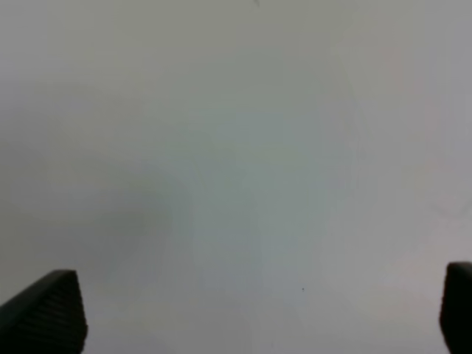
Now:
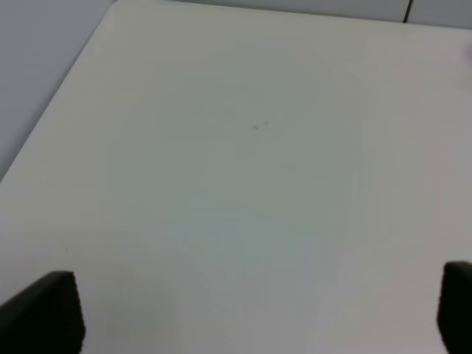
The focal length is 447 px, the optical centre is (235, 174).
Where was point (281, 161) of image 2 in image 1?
[289, 50]
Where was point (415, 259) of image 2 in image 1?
[436, 175]
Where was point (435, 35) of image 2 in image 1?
out of view
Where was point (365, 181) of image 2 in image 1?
[387, 78]
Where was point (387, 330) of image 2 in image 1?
[397, 254]
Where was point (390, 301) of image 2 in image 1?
[403, 222]
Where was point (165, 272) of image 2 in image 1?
[154, 186]
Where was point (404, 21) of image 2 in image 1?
out of view
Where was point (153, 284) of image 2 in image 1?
[141, 199]
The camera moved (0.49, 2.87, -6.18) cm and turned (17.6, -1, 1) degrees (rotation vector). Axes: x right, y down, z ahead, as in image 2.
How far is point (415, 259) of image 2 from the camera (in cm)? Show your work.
Match in image 1: (436, 175)
Lens distortion: small
Without the rotation = (436, 175) rotated by (-17.6, 1, -1) degrees = (457, 314)
Parallax in y = 314 - 259 = 55 px
Pixels from centre = 314 - 174 = 140 px
Depth = (focal length * move down - pixels from centre * move ahead) / parallax = (447 * 2.87 - 140 * (-6.18)) / 55 = (1282.89 - (-865.2)) / 55 = 2148.09 / 55 = 39.1 cm
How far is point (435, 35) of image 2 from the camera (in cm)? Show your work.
Match in image 1: out of view, so can't triangulate
Estimated depth ~ 61.0 cm
